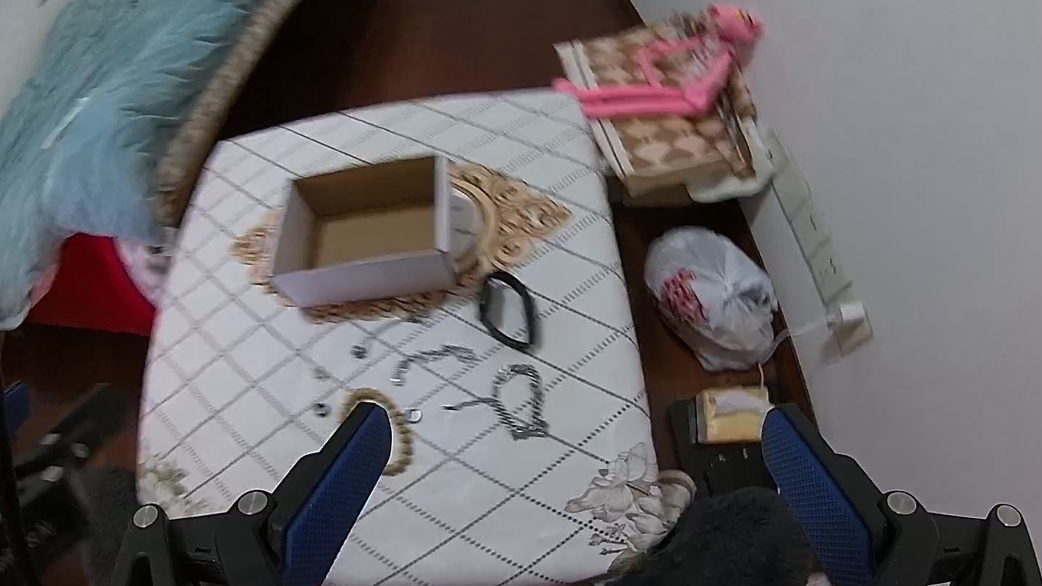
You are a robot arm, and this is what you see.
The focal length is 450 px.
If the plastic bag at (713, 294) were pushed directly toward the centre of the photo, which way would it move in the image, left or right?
left
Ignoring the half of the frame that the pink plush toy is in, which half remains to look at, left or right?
left
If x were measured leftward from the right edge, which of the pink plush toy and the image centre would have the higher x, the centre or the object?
the centre
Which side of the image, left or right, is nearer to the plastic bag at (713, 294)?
right
